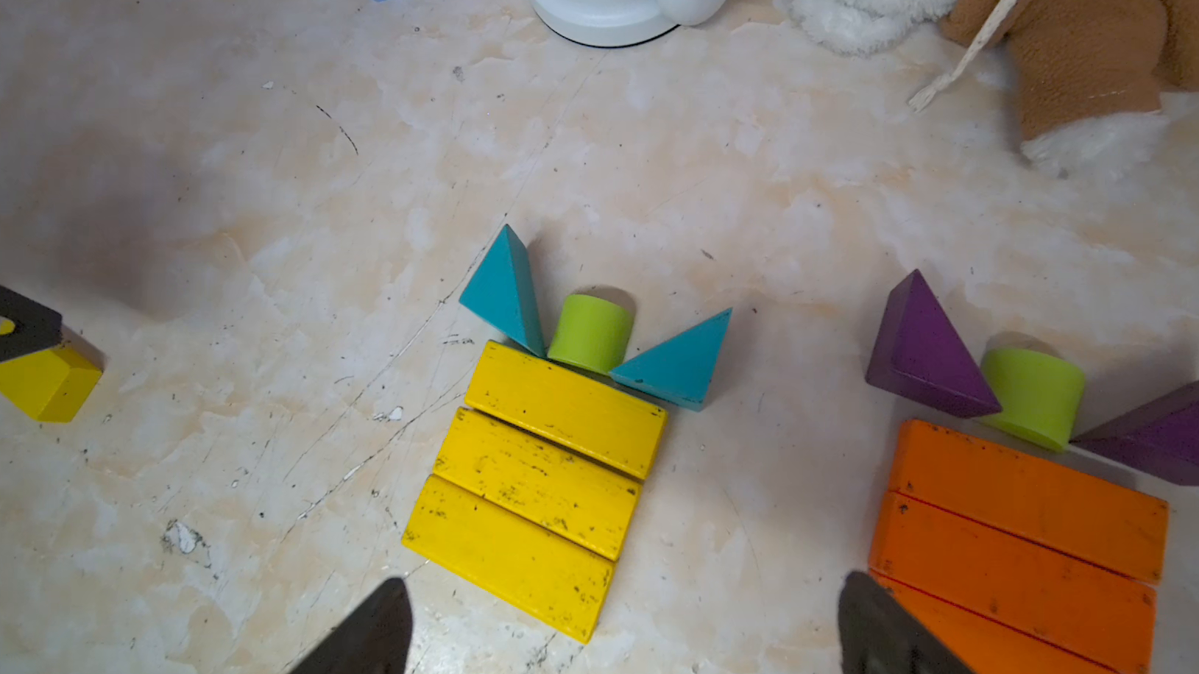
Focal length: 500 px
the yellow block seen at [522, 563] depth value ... 0.206 m.
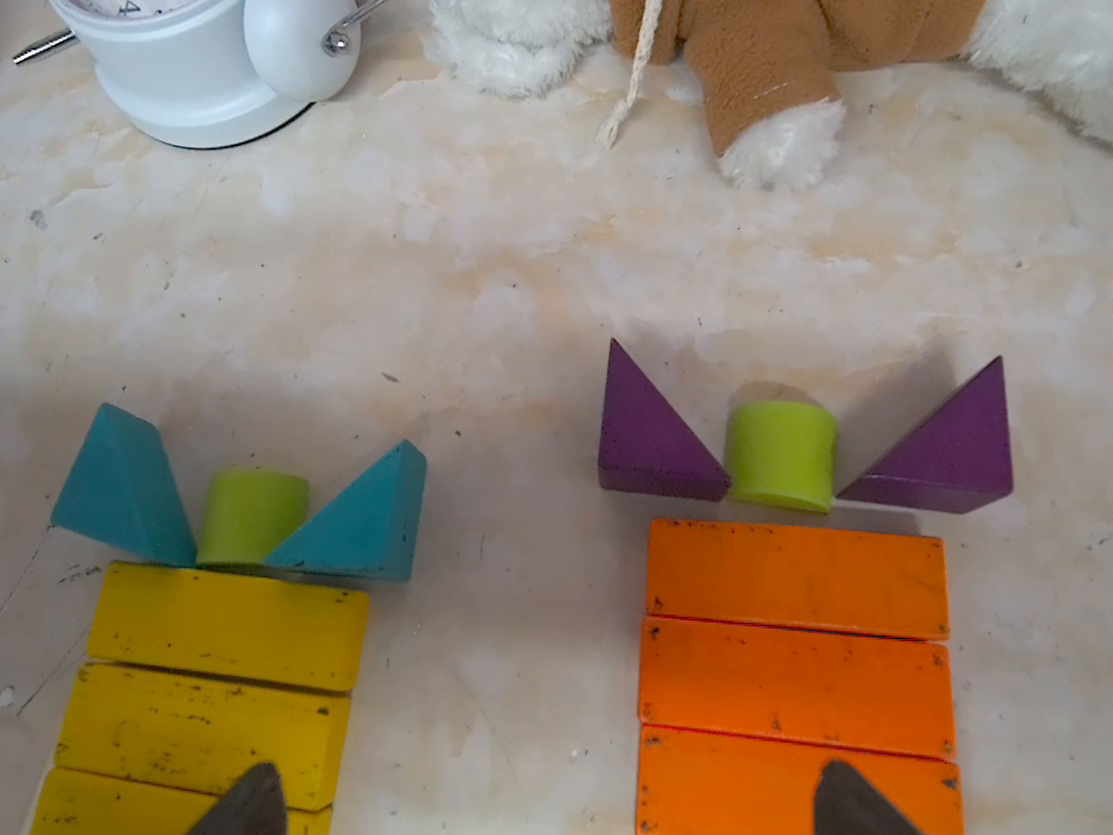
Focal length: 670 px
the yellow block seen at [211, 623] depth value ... 0.222 m.
